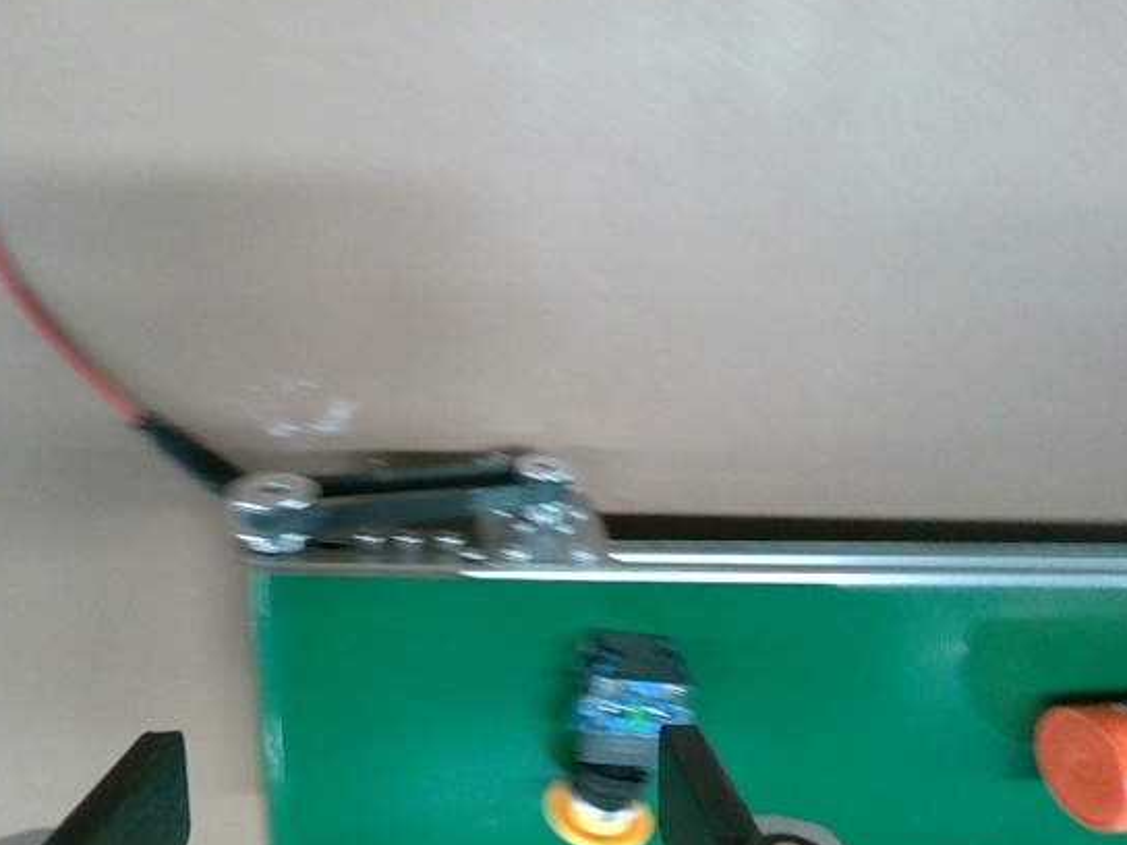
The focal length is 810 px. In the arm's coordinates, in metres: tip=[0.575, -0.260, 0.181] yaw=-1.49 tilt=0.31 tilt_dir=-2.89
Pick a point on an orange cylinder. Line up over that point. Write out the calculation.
Orange cylinder: pixel (1082, 740)
Spot straight below the gripper: (428, 420)
Error right in the picture ≈ 0.254 m
Error up in the picture ≈ -0.114 m
Picture right, in the arm's axes = (cos(yaw), sin(yaw)) = (cos(-1.49), sin(-1.49)) = (0.081, -0.997)
Picture up, in the arm's axes = (-sin(yaw), cos(yaw)) = (0.997, 0.081)
Move = error right * picture right + error up * picture up = 0.254 * (0.081, -0.997) + (-0.114) * (0.997, 0.081) = (-0.093, -0.262) m
New position = tip + move = (0.575, -0.260) + (-0.093, -0.262) = (0.482, -0.522) m
Distance to move = sqrt((-0.093)^2 + (-0.262)^2) = 0.278 m
Already lined up (within 0.02 m)? 0.278 >= 0.02, so no
